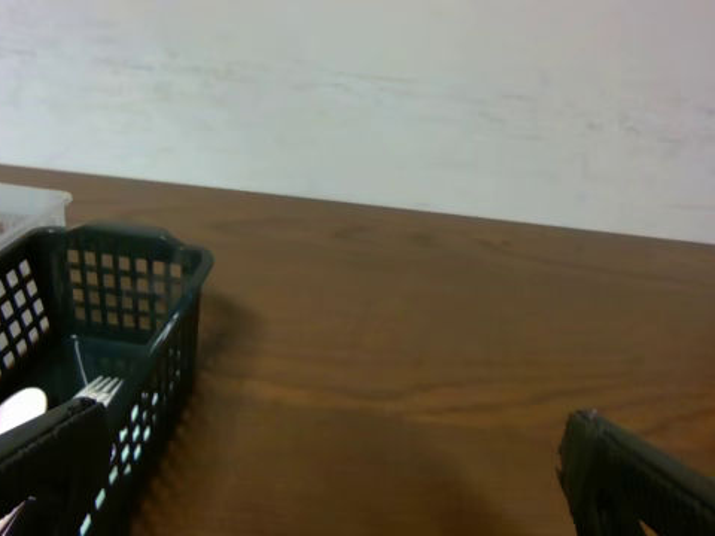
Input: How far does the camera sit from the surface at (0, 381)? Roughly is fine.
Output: 28 cm
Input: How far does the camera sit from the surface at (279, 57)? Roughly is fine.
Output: 52 cm
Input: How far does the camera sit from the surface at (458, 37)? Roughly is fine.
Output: 50 cm
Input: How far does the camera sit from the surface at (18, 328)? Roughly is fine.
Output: 29 cm
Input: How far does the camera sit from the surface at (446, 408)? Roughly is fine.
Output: 33 cm
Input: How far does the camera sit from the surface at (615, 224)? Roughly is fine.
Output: 61 cm
